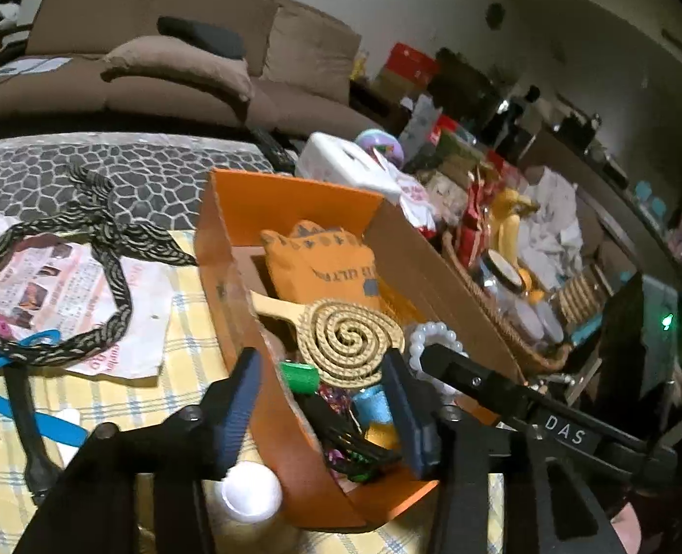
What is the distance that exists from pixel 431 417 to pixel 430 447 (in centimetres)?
1.0

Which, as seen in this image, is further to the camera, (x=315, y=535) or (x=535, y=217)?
(x=535, y=217)

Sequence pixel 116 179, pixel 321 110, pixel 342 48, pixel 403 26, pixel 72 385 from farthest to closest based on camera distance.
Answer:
pixel 403 26 → pixel 342 48 → pixel 321 110 → pixel 116 179 → pixel 72 385

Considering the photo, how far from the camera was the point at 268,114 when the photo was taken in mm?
951

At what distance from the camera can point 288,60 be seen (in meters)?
1.240

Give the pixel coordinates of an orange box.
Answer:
(244,276)

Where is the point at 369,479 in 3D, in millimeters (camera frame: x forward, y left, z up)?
(200, -25, -160)

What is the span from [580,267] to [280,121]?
5.086 feet

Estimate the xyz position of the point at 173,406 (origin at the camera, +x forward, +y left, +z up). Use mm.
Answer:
(182, 122, -96)

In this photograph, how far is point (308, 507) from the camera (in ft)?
0.456

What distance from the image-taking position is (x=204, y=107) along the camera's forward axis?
0.778 m

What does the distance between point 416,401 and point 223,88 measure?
100.7 centimetres

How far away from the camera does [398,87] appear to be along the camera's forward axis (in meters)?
1.813

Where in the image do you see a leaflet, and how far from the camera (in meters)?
[73, 300], 0.180 meters

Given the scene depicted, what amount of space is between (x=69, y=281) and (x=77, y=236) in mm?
63

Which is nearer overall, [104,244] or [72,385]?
[72,385]

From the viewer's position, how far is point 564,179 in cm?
125.9

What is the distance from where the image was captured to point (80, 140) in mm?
318

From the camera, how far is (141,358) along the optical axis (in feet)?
0.605
